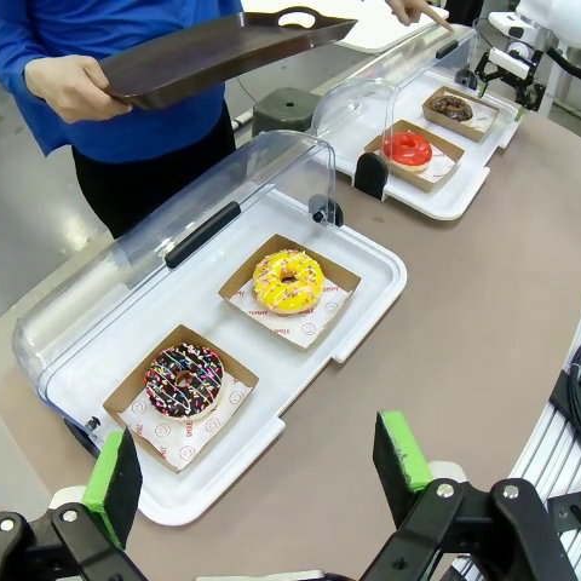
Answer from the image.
Input: Depth estimate for the tray located at [103, 357], please. In m, please.
Output: 0.568
Input: For my lab report, what is the width of the yellow donut located at [286, 279] in m?
Output: 0.092
Input: Ignore everything else; how wide is the sprinkled chocolate donut located at [184, 378] in m?
Output: 0.091
